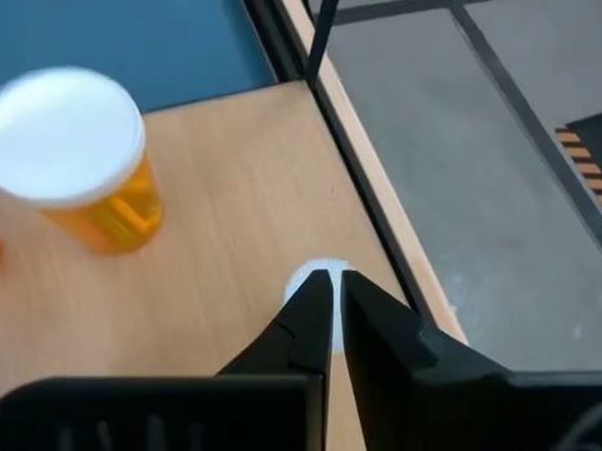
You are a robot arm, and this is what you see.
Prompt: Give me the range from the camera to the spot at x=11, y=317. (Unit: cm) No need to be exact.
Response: 16 centimeters

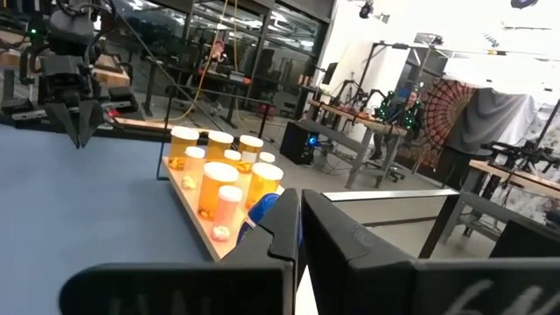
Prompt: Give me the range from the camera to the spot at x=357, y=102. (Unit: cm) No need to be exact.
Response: 362 centimeters

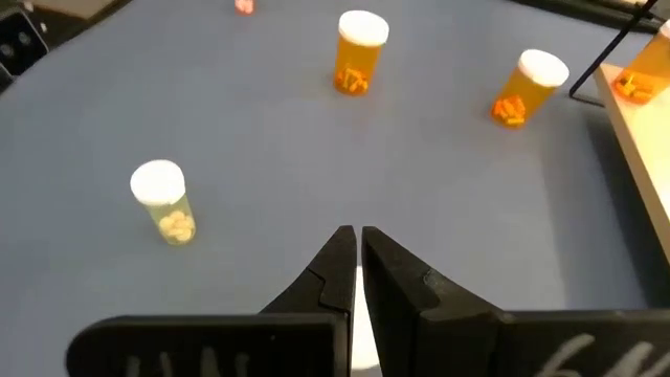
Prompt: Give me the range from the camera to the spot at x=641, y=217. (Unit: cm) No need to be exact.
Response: 31 centimeters

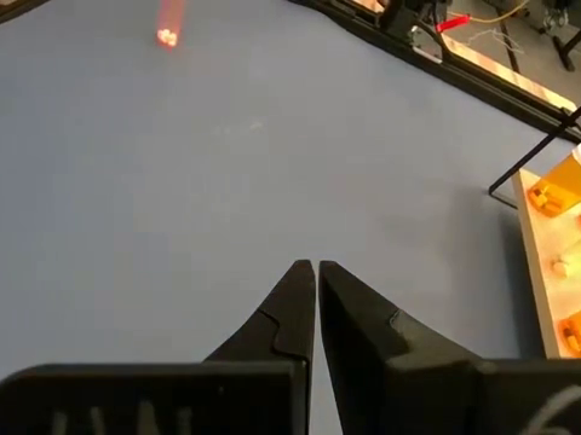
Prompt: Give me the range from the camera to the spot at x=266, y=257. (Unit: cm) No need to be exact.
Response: 30 centimeters

